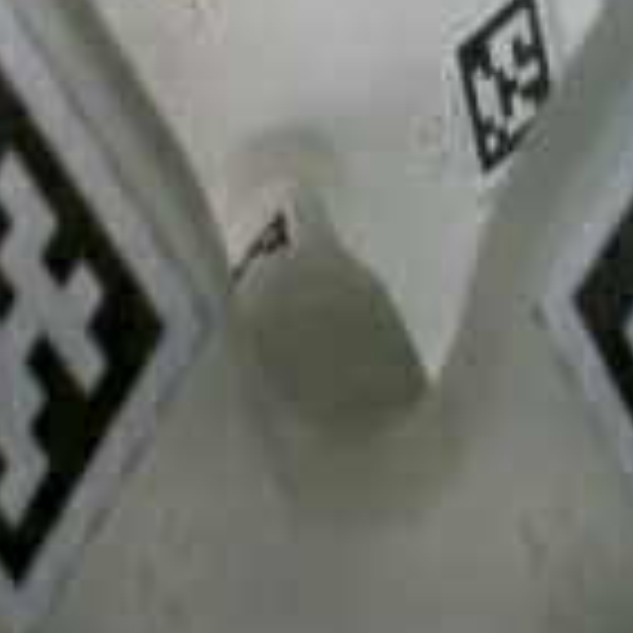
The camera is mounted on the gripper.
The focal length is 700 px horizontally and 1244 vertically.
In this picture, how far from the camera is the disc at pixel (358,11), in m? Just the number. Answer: 0.168
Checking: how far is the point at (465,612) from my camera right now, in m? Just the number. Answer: 0.068
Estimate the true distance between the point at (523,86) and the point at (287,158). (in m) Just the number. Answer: 0.060
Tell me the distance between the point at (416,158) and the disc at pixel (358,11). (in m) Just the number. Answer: 0.026
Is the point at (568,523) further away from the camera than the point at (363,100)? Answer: No
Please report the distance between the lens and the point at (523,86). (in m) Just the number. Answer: 0.177
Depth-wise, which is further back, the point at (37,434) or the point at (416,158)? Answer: point at (416,158)
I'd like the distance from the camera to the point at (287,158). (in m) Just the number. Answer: 0.171
